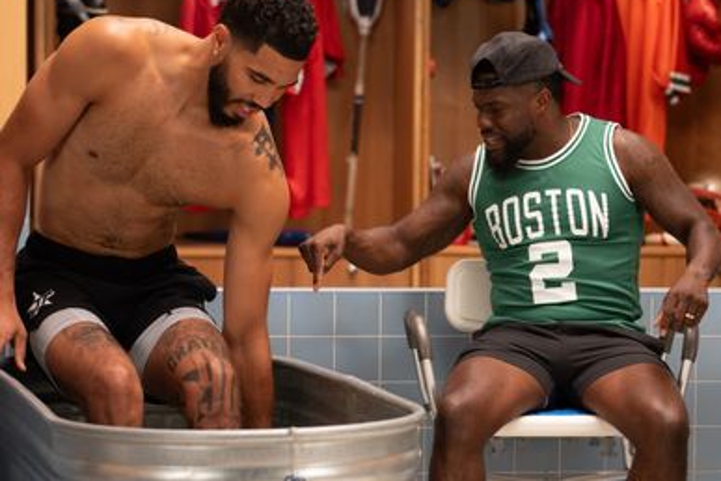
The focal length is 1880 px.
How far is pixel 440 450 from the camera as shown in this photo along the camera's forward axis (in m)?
3.72

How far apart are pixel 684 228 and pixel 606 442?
0.49m

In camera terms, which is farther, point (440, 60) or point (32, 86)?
point (440, 60)

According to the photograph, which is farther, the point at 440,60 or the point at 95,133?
the point at 440,60

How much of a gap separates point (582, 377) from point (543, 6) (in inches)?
113

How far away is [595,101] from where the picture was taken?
6563mm

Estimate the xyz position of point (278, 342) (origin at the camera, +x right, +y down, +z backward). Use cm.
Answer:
(-18, 23, -421)

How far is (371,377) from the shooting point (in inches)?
167

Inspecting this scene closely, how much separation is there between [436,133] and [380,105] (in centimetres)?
24

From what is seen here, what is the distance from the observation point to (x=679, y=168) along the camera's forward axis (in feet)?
23.0

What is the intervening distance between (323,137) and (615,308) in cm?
262

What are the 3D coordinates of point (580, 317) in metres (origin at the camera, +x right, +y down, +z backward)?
(0.47, 0.16, -4.00)

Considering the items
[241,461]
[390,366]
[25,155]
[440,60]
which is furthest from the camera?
[440,60]

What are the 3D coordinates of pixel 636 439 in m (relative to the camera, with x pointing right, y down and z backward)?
(0.55, 0.39, -3.72)

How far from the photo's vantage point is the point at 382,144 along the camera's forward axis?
6.90 metres

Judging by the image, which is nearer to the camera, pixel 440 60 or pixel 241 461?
pixel 241 461

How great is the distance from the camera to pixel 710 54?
6656mm

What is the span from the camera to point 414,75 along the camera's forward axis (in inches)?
247

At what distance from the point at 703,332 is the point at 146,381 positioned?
1.34 metres

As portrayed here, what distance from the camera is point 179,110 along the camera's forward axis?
360 cm

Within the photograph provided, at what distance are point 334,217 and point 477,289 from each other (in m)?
2.78

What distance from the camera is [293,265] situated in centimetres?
632

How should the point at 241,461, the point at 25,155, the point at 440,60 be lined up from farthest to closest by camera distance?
the point at 440,60, the point at 25,155, the point at 241,461
